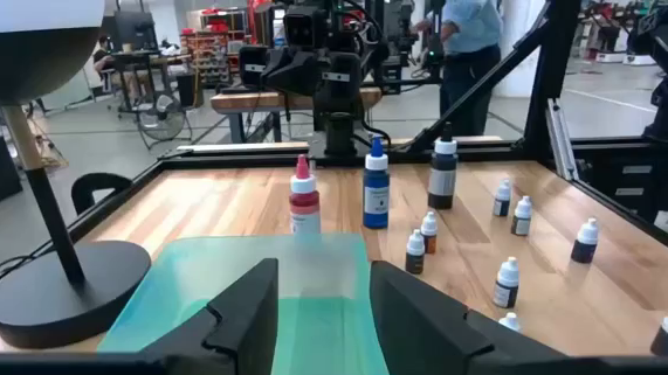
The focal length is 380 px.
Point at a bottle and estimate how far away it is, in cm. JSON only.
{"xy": [305, 194], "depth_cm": 41.4}
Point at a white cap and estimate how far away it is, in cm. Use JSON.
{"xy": [508, 278], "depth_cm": 33.6}
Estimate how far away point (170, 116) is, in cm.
477.1
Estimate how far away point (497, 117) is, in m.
3.59
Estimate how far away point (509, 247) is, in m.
0.44
